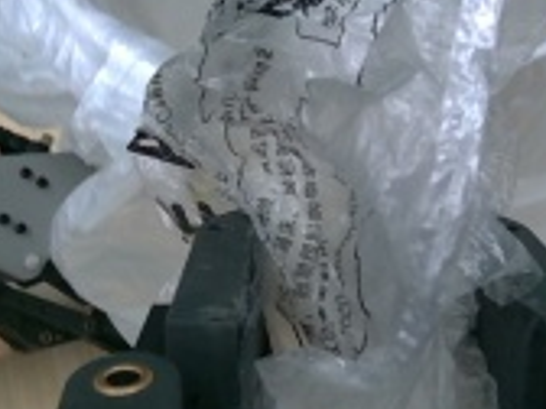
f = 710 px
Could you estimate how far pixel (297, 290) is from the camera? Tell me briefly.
Looks like 9.4 centimetres.
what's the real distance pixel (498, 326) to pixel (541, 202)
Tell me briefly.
approx 14.1 centimetres
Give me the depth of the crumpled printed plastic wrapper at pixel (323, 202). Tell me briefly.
I'd say 9.3 centimetres.
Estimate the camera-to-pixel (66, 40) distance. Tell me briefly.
17.9 centimetres or so.
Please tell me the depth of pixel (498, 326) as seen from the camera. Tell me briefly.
Somewhere near 8.2 centimetres.
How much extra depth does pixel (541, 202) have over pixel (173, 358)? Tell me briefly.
About 13.5 centimetres.
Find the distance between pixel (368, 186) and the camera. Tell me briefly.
Roughly 9.2 centimetres.
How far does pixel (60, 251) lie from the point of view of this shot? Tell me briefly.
Close to 23.7 centimetres.
